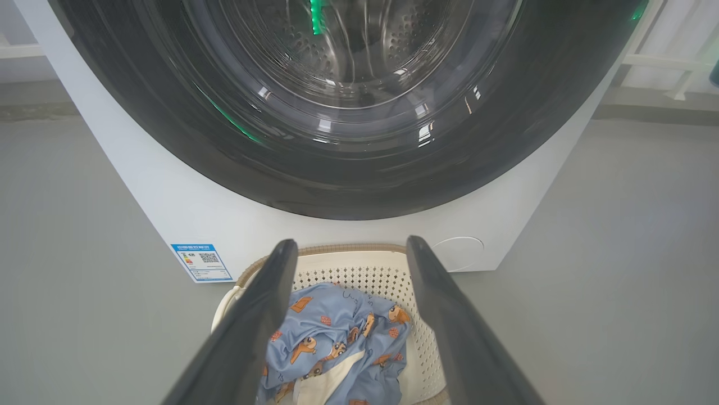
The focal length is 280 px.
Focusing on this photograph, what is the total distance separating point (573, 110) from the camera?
26.7 cm

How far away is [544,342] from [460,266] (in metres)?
0.176

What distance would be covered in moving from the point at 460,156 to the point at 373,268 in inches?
9.22

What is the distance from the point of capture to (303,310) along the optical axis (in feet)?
1.290

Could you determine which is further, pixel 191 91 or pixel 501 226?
pixel 501 226

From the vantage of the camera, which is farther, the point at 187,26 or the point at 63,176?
the point at 63,176

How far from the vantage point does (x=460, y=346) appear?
0.240ft

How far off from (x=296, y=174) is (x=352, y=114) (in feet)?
0.325

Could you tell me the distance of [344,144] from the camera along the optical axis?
0.333 m

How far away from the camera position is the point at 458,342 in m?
0.074

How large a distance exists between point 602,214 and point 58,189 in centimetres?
140.4

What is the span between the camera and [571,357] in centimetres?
43.4

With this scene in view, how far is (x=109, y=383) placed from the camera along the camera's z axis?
1.281 feet

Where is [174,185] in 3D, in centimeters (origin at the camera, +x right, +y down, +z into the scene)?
(-23.6, -1.2, 35.5)

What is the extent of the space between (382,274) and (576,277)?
0.411 m

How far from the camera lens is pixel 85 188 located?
700 mm

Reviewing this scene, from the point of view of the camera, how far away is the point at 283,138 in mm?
311

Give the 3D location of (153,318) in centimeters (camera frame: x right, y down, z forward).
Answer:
(-35.3, 21.1, 46.9)

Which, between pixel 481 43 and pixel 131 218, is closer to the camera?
pixel 481 43

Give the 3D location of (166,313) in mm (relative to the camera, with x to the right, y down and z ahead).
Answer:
(-333, 204, 475)

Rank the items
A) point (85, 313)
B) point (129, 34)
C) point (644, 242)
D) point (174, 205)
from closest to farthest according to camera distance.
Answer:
point (129, 34)
point (174, 205)
point (85, 313)
point (644, 242)

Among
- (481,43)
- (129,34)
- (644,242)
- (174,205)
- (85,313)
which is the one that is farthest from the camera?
(644,242)

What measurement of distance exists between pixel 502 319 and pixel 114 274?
73.2 cm
